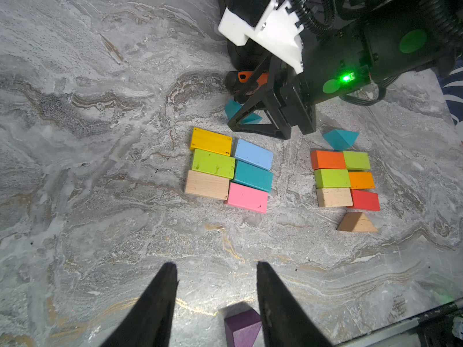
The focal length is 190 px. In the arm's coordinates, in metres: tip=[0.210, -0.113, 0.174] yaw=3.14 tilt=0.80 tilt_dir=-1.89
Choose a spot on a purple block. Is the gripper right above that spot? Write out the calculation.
Purple block: at (243, 324)
Where the gripper would land: (177, 243)
Gap right in the picture ≈ 0.079 m
Gap up in the picture ≈ -0.084 m
Picture right, in the arm's axes = (cos(yaw), sin(yaw)) = (cos(3.14), sin(3.14)) = (-1.000, 0.002)
Picture up, in the arm's axes = (-sin(yaw), cos(yaw)) = (-0.002, -1.000)
Move = gap right × picture right + gap up × picture up = 0.079 × (-1.000, 0.002) + (-0.084) × (-0.002, -1.000) = (-0.079, 0.084) m
Target = tip + move = (0.210, -0.113) + (-0.079, 0.084) = (0.131, -0.029) m
Length of the move = √((-0.079)² + 0.084²) = 0.115 m
Lined up (within 0.02 m)? 0.115 ≥ 0.02, so no
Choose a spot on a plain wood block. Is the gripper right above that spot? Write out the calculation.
Plain wood block: at (207, 186)
Where the gripper would land: (177, 243)
Gap right in the picture ≈ 0.035 m
Gap up in the picture ≈ 0.070 m
Picture right, in the arm's axes = (cos(yaw), sin(yaw)) = (cos(3.14), sin(3.14)) = (-1.000, 0.002)
Picture up, in the arm's axes = (-sin(yaw), cos(yaw)) = (-0.002, -1.000)
Move = gap right × picture right + gap up × picture up = 0.035 × (-1.000, 0.002) + 0.070 × (-0.002, -1.000) = (-0.035, -0.070) m
Target = tip + move = (0.210, -0.113) + (-0.035, -0.070) = (0.175, -0.183) m
Length of the move = √((-0.035)² + (-0.070)²) = 0.078 m
Lined up (within 0.02 m)? 0.078 ≥ 0.02, so no
